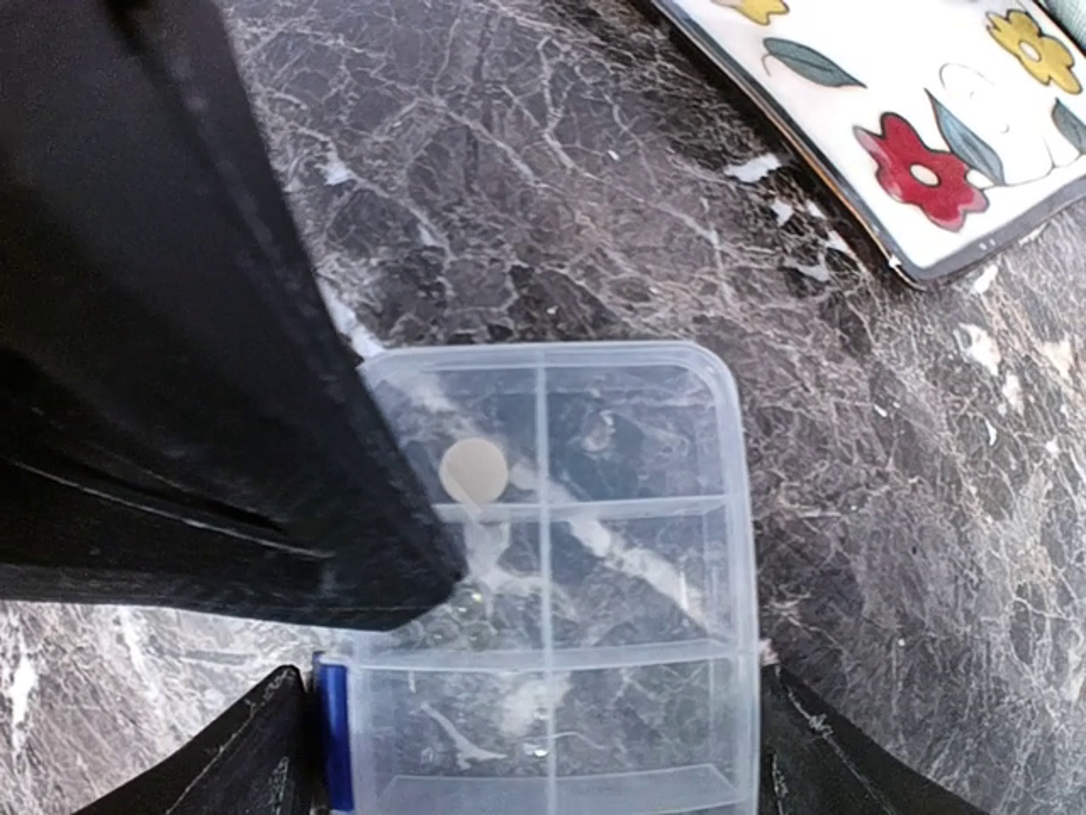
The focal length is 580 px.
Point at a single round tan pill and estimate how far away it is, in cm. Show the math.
Pixel: (474, 469)
Edges: (440, 472), (508, 472)
Size in pixels = 508 - 440 = 68 px
Actual size ≈ 1.3 cm
Distance from the camera = focal length * actual size / size in pixels = 580 * 1.3 / 68 = 11.1 cm
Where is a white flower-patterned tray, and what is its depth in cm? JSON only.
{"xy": [883, 119], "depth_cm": 12.5}
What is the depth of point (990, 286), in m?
0.122
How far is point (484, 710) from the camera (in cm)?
9.6
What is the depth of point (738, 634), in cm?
9.1
